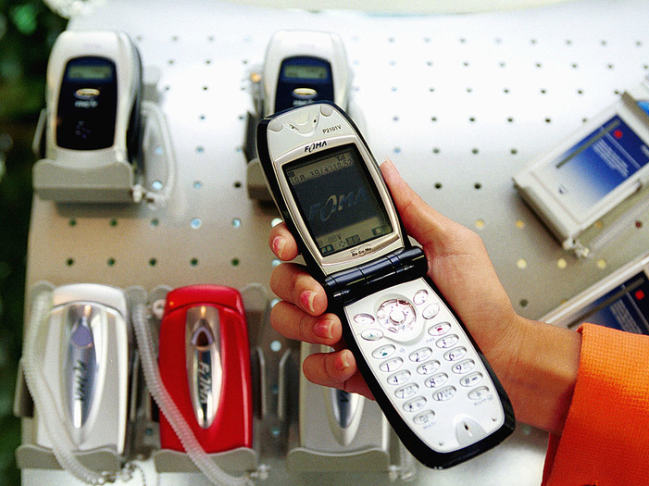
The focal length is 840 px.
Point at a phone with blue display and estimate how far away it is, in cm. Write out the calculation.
Location: (382, 289)
Edge pixels: (285, 111), (474, 455)
Size in the image = √((474 - 285)² + (455 - 111)²) = 393 px
Actual size ≈ 20.3 cm
Depth = focal length · actual size / size in the image = 840 · 20.3 / 393 = 43.4 cm
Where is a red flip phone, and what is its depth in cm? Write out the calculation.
Location: (207, 367)
Edge pixels: (198, 285), (215, 452)
Size in the image = √((215 - 198)² + (452 - 285)²) = 168 px
Actual size ≈ 9.1 cm
Depth = focal length · actual size / size in the image = 840 · 9.1 / 168 = 45.5 cm
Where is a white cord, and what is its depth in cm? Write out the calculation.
Location: (50, 405)
Edge pixels: (33, 301), (85, 482)
Size in the image = √((85 - 33)² + (482 - 301)²) = 188 px
Actual size ≈ 10.1 cm
Depth = focal length · actual size / size in the image = 840 · 10.1 / 188 = 45.1 cm
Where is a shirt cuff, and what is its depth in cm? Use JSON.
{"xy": [617, 428], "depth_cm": 42.0}
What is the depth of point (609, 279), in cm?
49.0
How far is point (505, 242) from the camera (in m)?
0.514
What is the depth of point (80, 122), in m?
0.471
